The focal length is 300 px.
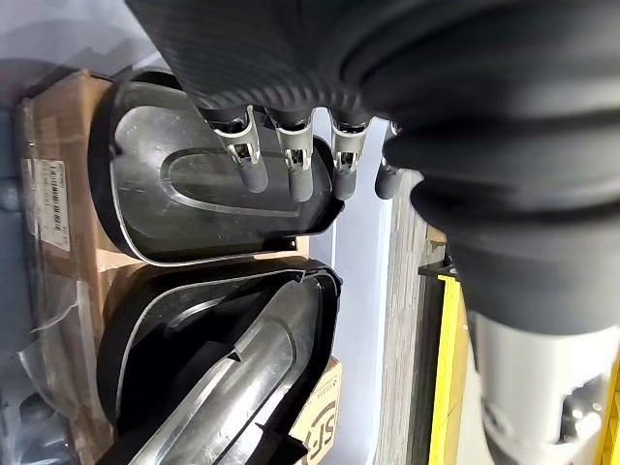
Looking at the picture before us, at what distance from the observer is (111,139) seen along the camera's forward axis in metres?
0.198

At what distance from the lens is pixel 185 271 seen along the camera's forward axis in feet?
0.844

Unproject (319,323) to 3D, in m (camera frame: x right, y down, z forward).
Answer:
(0.004, 0.094, 0.402)

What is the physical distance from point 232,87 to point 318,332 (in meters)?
0.357

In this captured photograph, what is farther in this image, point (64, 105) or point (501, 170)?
point (64, 105)

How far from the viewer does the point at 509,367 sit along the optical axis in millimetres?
63

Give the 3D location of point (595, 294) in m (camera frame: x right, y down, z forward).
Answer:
(0.047, 0.007, 0.051)

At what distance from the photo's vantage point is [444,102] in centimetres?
5.2

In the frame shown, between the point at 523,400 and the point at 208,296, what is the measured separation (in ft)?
0.818

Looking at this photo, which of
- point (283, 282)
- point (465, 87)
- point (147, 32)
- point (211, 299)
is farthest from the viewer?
point (283, 282)

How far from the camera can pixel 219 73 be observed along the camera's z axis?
76 mm

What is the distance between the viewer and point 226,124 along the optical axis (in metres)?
0.114

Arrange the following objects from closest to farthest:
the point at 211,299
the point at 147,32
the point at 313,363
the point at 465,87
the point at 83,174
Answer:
the point at 465,87
the point at 147,32
the point at 83,174
the point at 211,299
the point at 313,363

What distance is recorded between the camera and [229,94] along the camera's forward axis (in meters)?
0.084

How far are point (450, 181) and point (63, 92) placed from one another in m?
0.279

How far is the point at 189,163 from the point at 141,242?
2.87 inches

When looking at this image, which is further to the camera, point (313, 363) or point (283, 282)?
point (313, 363)

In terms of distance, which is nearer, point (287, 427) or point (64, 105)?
point (64, 105)

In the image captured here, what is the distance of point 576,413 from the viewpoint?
0.061 m

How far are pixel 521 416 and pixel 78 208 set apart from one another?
271mm

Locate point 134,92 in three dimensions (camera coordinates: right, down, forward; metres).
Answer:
(-0.125, -0.110, 0.208)

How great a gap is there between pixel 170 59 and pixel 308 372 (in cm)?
37.2

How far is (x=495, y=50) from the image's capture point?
0.042 metres
